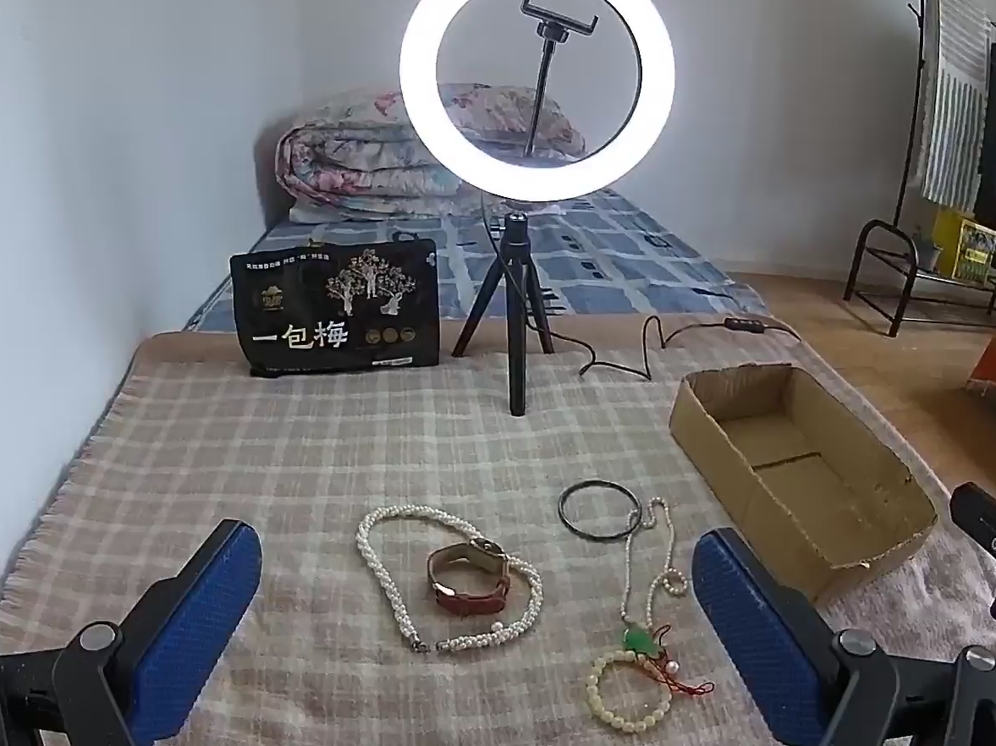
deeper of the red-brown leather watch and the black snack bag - the black snack bag
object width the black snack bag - 14.4cm
